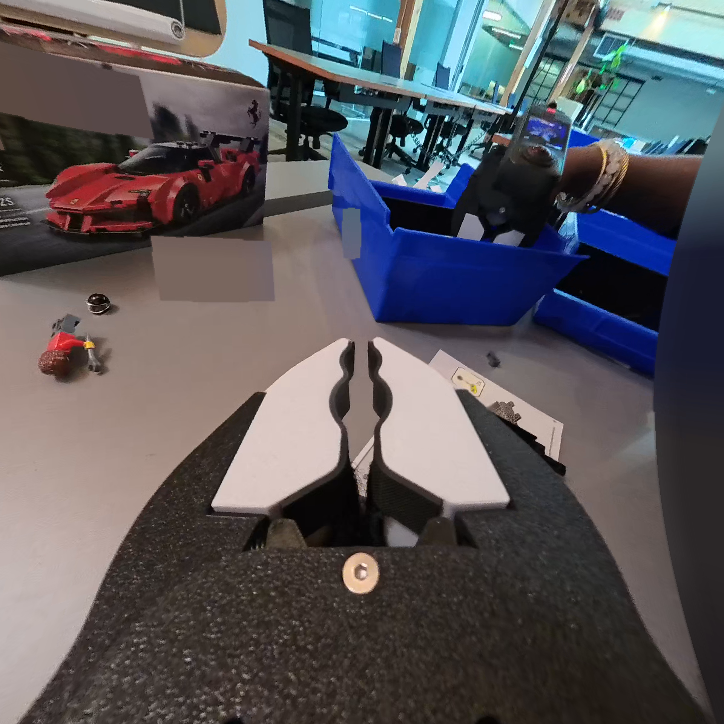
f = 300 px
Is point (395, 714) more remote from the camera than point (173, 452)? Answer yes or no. No
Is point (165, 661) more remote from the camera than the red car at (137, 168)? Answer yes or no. No
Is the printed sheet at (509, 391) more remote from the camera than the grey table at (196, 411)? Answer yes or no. Yes
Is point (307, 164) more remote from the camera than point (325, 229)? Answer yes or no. Yes
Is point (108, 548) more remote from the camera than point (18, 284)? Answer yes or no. No
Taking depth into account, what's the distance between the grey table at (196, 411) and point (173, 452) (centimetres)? Straight line: 2.9 centimeters.
